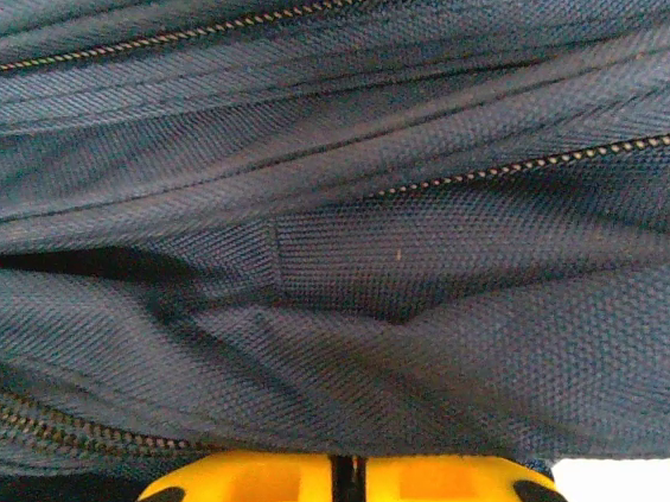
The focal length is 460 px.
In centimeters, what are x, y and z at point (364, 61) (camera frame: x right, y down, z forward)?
(0.7, -4.6, 11.4)

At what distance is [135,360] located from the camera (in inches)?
4.11

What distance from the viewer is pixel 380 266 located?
0.104 meters

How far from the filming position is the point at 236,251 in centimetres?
11.1

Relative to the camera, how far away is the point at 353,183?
110 millimetres

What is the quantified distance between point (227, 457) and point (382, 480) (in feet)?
0.081

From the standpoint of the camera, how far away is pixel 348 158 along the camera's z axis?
0.357 feet

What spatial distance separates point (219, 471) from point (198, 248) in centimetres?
5.9

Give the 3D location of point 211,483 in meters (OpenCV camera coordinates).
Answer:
(-0.017, 0.032, 0.063)

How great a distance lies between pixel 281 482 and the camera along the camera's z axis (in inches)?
2.74

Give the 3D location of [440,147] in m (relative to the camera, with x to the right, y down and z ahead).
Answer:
(0.024, -0.023, 0.105)

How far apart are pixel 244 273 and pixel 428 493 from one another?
0.215 feet

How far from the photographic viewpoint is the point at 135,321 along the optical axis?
105 millimetres

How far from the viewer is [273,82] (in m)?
0.119

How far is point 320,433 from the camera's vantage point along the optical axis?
0.089 meters
